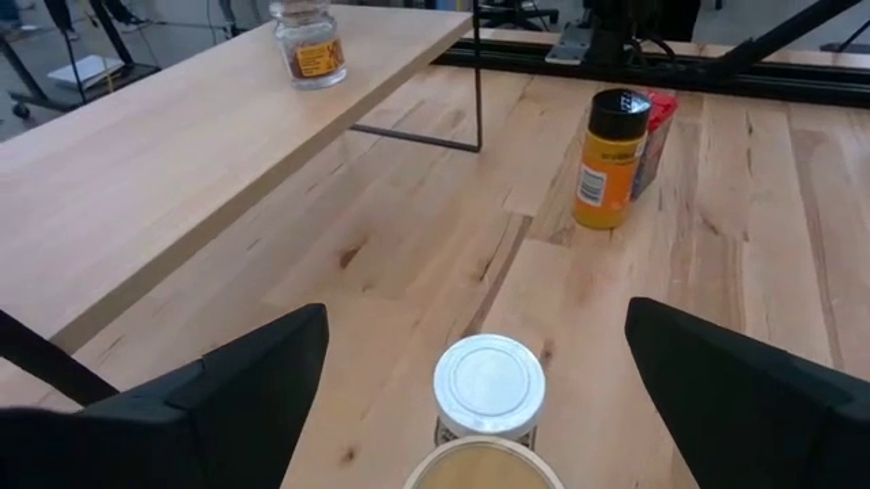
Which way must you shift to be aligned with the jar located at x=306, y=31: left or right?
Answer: Left.
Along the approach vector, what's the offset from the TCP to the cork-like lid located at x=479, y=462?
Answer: 0.8 inches.
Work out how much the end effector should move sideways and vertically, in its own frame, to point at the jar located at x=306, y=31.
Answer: Left 3.8 inches, up 3.6 inches.
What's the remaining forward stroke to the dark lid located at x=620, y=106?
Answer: 9.8 inches.
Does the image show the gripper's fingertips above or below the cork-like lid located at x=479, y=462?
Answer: Above.
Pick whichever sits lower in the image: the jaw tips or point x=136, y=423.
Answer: Point x=136, y=423.
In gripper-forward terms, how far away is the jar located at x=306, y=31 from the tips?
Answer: 8.4 inches.
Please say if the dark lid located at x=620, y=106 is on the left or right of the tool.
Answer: Right.
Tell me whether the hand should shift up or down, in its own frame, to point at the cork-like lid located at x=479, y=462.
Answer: Down.
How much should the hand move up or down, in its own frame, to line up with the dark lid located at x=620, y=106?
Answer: Up 1.7 inches.
